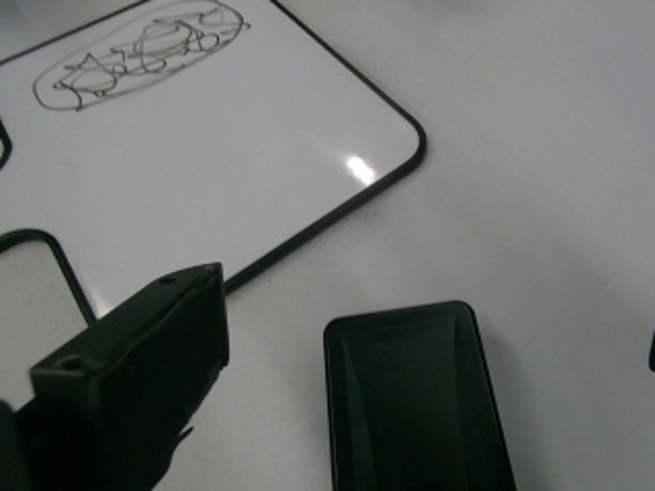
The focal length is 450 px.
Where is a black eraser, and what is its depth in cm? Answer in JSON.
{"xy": [416, 399], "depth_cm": 13.0}
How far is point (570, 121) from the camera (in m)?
0.215
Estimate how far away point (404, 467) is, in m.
0.122
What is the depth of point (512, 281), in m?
0.176
